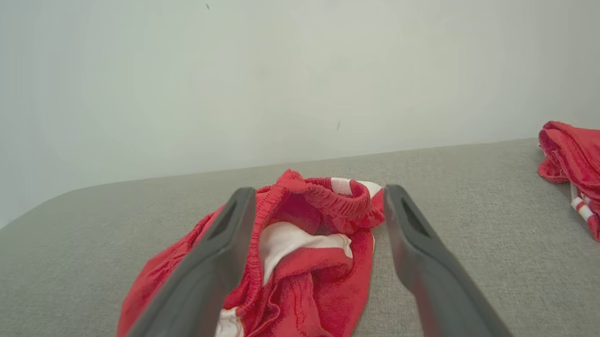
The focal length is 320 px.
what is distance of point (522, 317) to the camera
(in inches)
About 7.0 in from the camera.
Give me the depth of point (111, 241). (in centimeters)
It's roughly 38.3 cm from the lens.
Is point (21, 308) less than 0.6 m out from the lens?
yes
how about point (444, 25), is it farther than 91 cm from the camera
no
